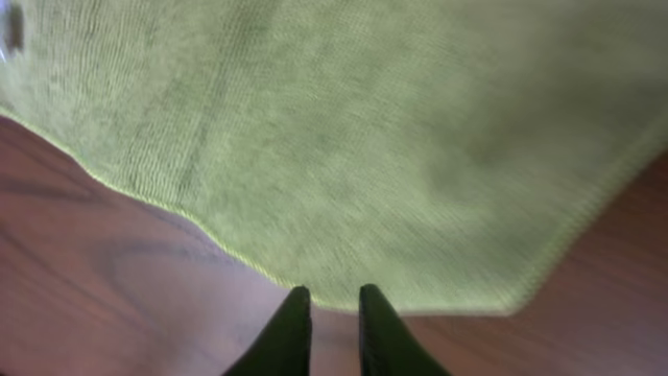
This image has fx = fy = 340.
So which is further, the point at [648, 146] or the point at [216, 183]? Answer in JSON.
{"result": "point at [216, 183]"}
Where along the depth axis is the point at [213, 171], counting from the camera? (in meters) No need to be exact. Answer in JSON.
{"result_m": 0.16}
farther from camera: the point at [589, 18] or the point at [94, 52]? Answer in JSON.
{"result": "point at [94, 52]"}
Distance from camera to the point at [598, 111]: does it exceed 0.058 m? Answer in JSON.
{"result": true}
What's the camera depth reading for the point at [200, 41]? (in meters) No need to be exact. Answer in JSON.
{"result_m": 0.15}
